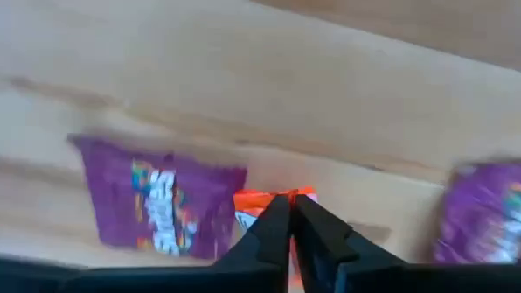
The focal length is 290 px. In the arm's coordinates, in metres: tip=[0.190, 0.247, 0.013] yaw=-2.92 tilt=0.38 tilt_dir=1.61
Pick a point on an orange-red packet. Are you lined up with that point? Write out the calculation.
Orange-red packet: at (256, 203)
Going straight down, the gripper lands at: (297, 164)
Offset right in the picture: about -0.018 m
Offset up in the picture: about -0.012 m
Picture right, in the arm's axes = (cos(yaw), sin(yaw)) = (cos(-2.92), sin(-2.92)) = (-0.976, -0.220)
Picture up, in the arm's axes = (-sin(yaw), cos(yaw)) = (0.220, -0.976)
Move = offset right * picture right + offset up * picture up = -0.018 * (-0.976, -0.220) + (-0.012) * (0.220, -0.976) = (0.015, 0.016) m
Target = tip + move = (0.190, 0.247) + (0.015, 0.016) = (0.205, 0.263) m
Length of the move = sqrt(0.015^2 + 0.016^2) = 0.022 m
Lined up (within 0.02 m)? 0.022 >= 0.02, so no
